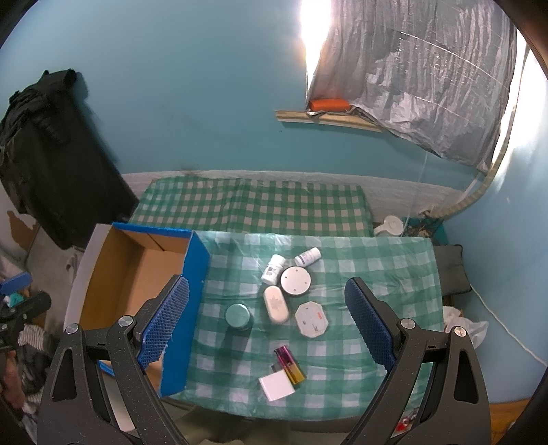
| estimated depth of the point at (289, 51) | 51.8 centimeters |
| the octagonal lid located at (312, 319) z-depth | 34.9 centimeters |
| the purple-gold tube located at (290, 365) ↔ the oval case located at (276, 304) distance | 12.3 centimeters |
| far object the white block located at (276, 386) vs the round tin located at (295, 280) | The round tin |
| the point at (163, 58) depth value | 53.6 centimeters |
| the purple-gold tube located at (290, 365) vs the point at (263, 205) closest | The purple-gold tube located at (290, 365) |
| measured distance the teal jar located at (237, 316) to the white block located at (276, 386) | 14.7 centimeters |
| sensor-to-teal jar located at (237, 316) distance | 32.4 centimeters |
